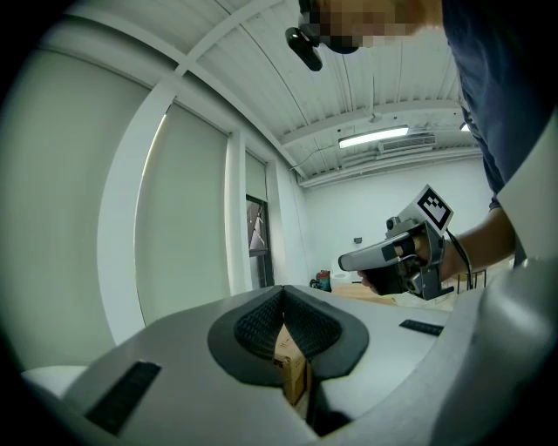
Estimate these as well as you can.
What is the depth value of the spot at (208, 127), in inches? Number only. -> 46.0
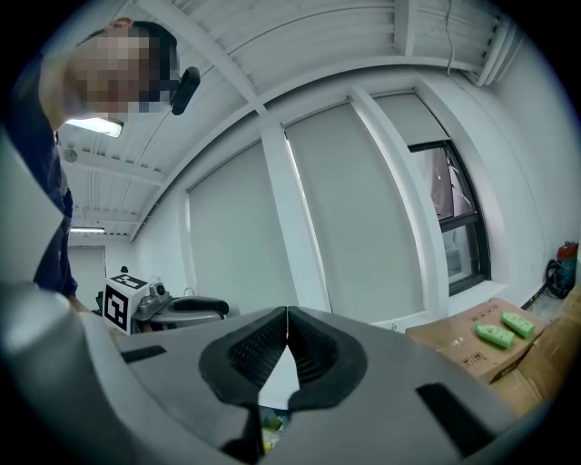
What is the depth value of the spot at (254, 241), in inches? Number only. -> 51.5
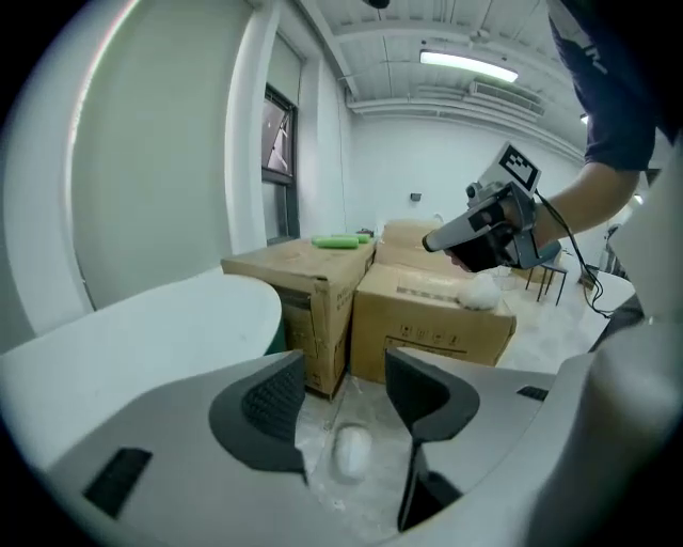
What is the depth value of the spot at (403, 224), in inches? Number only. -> 32.1
